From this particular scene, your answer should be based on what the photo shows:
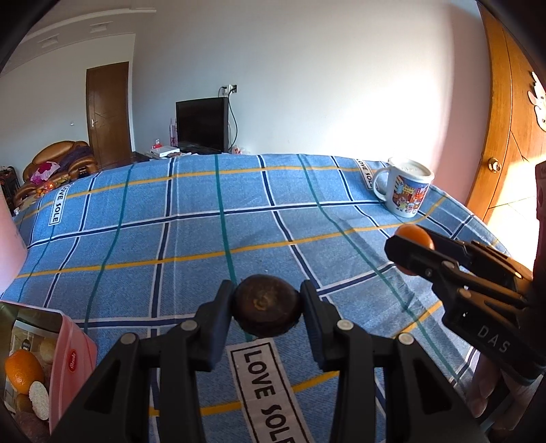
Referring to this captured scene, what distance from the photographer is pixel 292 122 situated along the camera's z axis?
120.5 centimetres

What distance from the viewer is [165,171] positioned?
0.30 meters

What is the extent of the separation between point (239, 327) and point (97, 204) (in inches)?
11.53

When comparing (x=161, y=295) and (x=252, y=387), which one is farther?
(x=161, y=295)

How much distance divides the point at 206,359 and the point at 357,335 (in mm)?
58

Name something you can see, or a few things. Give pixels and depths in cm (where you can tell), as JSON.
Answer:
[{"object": "pink box", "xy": [70, 358]}, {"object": "brown fruit", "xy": [266, 305], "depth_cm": 10.0}, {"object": "counter", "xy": [190, 239], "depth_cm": 24.4}]

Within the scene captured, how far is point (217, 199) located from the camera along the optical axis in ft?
0.99

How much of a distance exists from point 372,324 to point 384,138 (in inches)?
42.24

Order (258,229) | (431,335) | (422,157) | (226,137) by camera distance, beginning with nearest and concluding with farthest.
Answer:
(431,335) → (258,229) → (422,157) → (226,137)

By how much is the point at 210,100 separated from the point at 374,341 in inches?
67.02

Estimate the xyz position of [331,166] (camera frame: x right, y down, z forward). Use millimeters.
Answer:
(126, -131, 380)

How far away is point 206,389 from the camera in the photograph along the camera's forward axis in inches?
4.30

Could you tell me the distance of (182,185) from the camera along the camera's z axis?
0.30 metres

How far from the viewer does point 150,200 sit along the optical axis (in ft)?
0.91

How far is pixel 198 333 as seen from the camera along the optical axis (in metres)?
0.07

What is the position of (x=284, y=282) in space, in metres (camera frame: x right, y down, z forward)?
(0.010, 0.027, 0.112)

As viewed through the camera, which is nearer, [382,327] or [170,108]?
[382,327]

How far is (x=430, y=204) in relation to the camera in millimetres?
339
